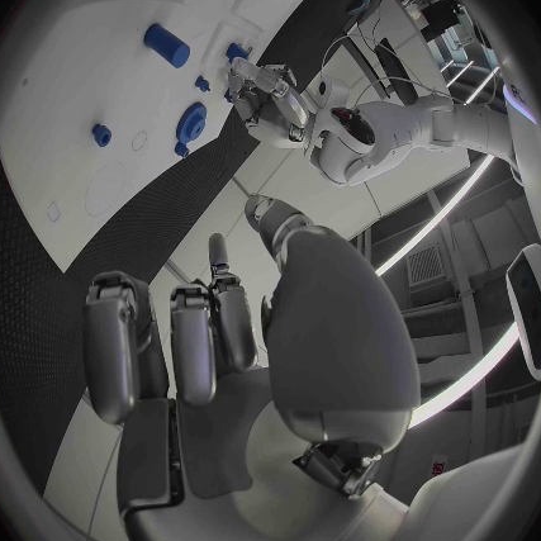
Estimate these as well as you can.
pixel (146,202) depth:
27 cm
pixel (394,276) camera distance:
228 cm
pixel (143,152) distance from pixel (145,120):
5 cm
